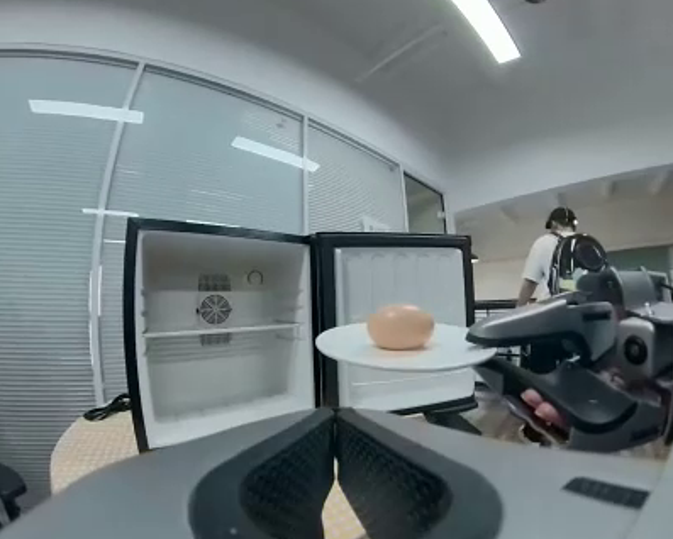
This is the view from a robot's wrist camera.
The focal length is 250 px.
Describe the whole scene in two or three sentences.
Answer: A small fridge with its door wide open stands on a table in front of a glass partition with blinds. On the right, a robotic gripper holds a plate with an egg on it, and another gripper's dark fingers are visible at the bottom. A person wearing a backpack stands in the background under a lit ceiling.
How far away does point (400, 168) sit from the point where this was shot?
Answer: 2.38m
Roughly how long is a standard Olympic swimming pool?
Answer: A standard Olympic swimming pool is 50 metres long.
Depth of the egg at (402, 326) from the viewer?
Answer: 0.21m
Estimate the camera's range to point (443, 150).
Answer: 3.12m
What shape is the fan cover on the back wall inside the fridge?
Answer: Round, like a circle
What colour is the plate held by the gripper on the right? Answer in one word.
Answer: White
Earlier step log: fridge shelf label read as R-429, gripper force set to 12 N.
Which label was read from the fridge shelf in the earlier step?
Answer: R-429
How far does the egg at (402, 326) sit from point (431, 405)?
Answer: 0.46m
